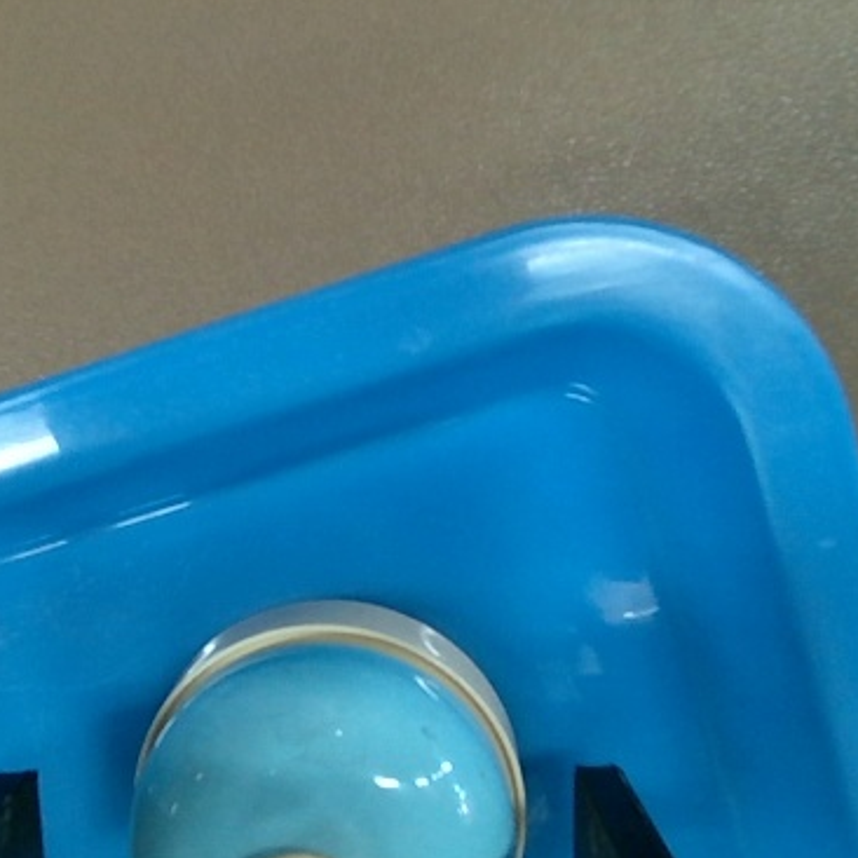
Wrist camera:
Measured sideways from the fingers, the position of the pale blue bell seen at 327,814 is 0.5 cm right.
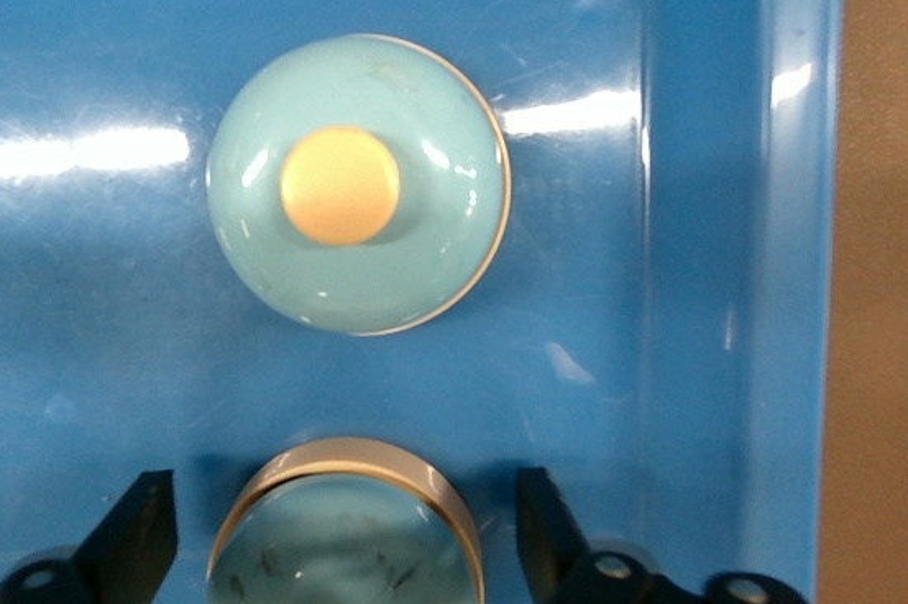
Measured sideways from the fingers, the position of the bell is 0.6 cm right.
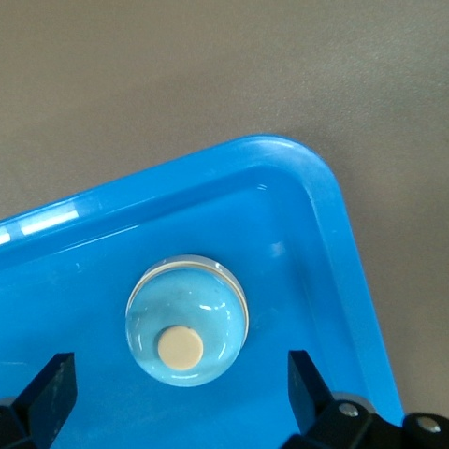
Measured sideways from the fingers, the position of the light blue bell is 0.3 cm right.
